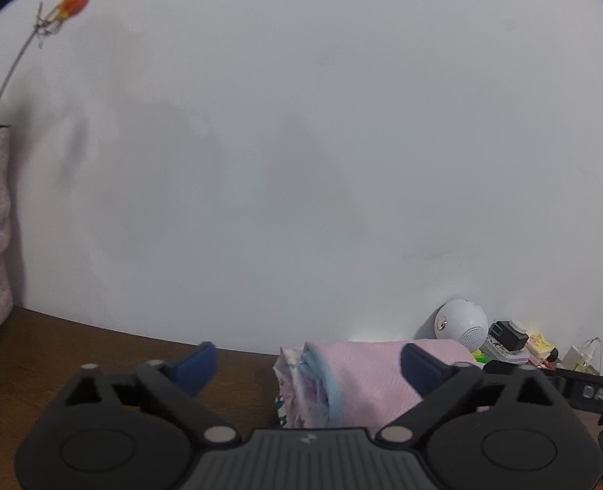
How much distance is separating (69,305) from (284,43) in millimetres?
410

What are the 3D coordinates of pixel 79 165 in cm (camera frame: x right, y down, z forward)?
(-25.1, -9.8, 26.6)

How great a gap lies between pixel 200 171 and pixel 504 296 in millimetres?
497

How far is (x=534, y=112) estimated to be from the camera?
0.328 meters

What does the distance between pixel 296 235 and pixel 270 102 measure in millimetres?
149

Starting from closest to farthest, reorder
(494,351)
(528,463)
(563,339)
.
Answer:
1. (528,463)
2. (494,351)
3. (563,339)

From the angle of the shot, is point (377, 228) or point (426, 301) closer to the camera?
point (377, 228)

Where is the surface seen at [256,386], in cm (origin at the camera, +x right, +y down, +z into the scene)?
(-5.2, 15.6, 30.8)

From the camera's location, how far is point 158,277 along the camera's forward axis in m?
0.323

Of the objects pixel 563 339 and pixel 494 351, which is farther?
pixel 563 339

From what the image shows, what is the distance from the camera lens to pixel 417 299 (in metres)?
0.393

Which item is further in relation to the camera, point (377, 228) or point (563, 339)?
point (563, 339)

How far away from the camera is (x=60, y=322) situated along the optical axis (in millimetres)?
289

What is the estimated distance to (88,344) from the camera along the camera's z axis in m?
0.278

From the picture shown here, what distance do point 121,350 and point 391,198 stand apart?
1.199ft

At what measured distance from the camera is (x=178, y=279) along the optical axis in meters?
0.328

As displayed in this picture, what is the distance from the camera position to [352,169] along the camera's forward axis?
0.323 meters

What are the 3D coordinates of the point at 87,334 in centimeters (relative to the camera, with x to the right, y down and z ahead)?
(-26.7, 10.3, 29.2)

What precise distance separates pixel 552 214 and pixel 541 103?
0.196 m

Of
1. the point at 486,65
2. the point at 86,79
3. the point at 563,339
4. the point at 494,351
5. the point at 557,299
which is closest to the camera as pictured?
the point at 86,79

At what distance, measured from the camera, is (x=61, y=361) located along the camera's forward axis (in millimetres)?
236

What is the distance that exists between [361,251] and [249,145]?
177 millimetres

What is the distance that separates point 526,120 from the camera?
0.331 meters
